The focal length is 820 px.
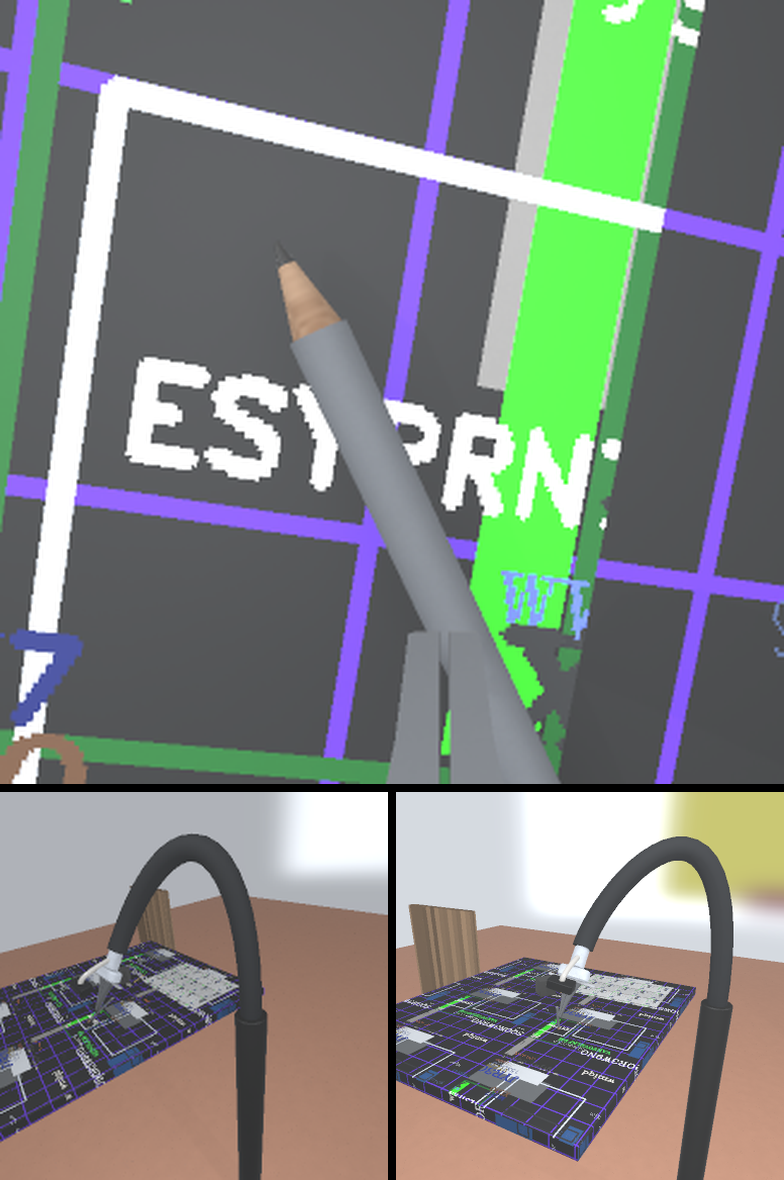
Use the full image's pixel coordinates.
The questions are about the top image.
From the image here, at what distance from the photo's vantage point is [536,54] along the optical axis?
110 mm

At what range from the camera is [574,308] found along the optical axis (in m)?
0.11

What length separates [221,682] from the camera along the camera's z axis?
105 millimetres

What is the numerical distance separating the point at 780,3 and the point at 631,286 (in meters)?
0.04

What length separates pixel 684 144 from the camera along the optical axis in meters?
0.11

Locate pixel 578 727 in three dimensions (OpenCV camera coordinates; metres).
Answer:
(0.027, 0.048, 0.110)

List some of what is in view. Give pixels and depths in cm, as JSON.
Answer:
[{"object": "pen", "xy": [511, 725], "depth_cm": 10.2}]

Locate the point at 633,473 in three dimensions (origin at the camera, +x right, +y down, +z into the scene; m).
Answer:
(0.034, 0.011, 0.111)

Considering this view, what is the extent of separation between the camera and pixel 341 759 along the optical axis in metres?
0.11

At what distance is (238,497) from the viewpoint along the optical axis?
105 millimetres

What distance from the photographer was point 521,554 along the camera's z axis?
0.359 ft

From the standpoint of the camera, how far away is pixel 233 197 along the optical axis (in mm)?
106
